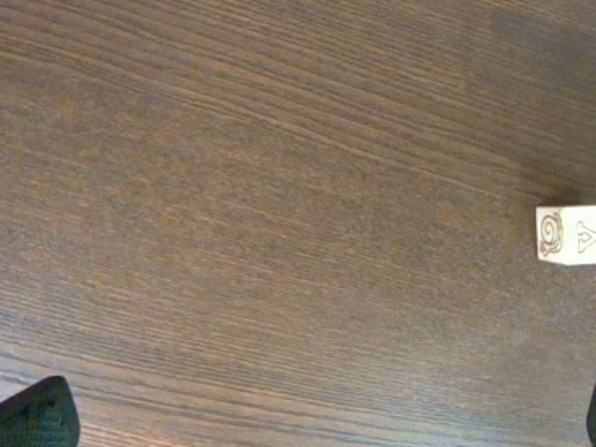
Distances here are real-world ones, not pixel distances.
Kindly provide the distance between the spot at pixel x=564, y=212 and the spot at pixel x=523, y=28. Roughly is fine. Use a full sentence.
The vector from the spot at pixel x=564, y=212 to the spot at pixel x=523, y=28 has a length of 0.11 meters.

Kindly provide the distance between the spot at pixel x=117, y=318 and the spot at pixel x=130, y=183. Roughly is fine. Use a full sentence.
The vector from the spot at pixel x=117, y=318 to the spot at pixel x=130, y=183 has a length of 0.07 meters.

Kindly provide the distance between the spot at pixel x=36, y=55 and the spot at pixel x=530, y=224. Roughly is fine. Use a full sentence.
The vector from the spot at pixel x=36, y=55 to the spot at pixel x=530, y=224 has a length of 0.28 meters.

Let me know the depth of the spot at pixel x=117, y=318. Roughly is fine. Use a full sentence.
From where the picture was taken, the spot at pixel x=117, y=318 is about 0.28 meters away.

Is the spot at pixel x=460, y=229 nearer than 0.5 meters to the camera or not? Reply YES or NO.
YES

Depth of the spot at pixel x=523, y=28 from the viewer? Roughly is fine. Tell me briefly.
The depth of the spot at pixel x=523, y=28 is 0.29 meters.

